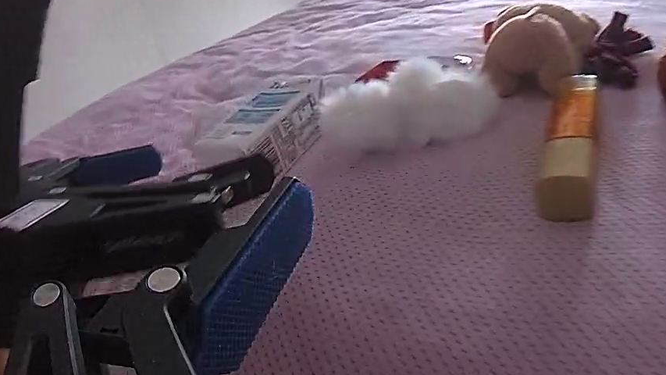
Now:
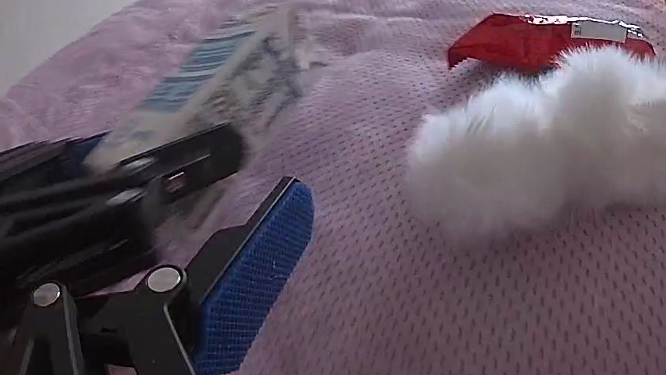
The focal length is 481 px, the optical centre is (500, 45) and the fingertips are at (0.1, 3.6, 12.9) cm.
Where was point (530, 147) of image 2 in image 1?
[377, 102]
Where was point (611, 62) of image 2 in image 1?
[422, 63]
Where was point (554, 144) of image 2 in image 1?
[390, 102]
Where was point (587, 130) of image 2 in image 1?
[407, 94]
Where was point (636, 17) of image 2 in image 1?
[474, 57]
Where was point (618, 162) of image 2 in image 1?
[425, 111]
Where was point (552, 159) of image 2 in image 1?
[389, 108]
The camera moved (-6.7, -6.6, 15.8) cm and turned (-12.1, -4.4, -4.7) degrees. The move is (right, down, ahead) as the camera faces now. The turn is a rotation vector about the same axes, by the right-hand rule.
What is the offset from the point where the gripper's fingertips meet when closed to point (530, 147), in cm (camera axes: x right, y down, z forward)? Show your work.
Same point in image 1: (377, 102)
Lens distortion: small
Without the rotation = (377, 102) rotated by (12.1, 4.4, 4.7) degrees = (416, -9)
Shift in y = -9 - 147 = -156 px
Pixels from centre = -9 - 45 = -54 px
Depth = (focal length * move down - pixels from centre * move ahead) / shift = (481 * (-6.6) - (-54) * 15.8) / (-156) = (-3174.6 - (-853.2)) / (-156) = -2321.4 / (-156) = 14.9 cm
Right of the camera = (x - centre x) * depth / focal length = (530 - 500) * 14.9 / 481 = 0.9 cm
Down from the camera = (y - centre y) * depth / focal length = (147 - 45) * 14.9 / 481 = 3.2 cm
Offset = (right, down, depth) - fingertips = (0.9, 3.2, 14.9) - (0.1, 3.6, 12.9) = (0.8, -0.4, 2.0) cm
Between the fingers? no
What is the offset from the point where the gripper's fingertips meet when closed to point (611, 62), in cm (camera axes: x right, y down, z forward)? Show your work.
Same point in image 1: (422, 63)
Lens distortion: small
Without the rotation = (422, 63) rotated by (12.1, 4.4, 4.7) degrees = (462, -44)
Shift in x = 462 - 611 = -149 px
Pixels from centre = 462 - 500 = -38 px
Depth = (focal length * move right - pixels from centre * move ahead) / shift = (481 * (-6.7) - (-38) * 15.8) / (-149) = (-3222.7 - (-600.4)) / (-149) = -2622.3 / (-149) = 17.6 cm
Right of the camera = (x - centre x) * depth / focal length = (611 - 500) * 17.6 / 481 = 4.1 cm
Down from the camera = (y - centre y) * depth / focal length = (62 - 45) * 17.6 / 481 = 0.6 cm
Offset = (right, down, depth) - fingertips = (4.1, 0.6, 17.6) - (0.1, 3.6, 12.9) = (4.0, -3.0, 4.7) cm
Between the fingers? no
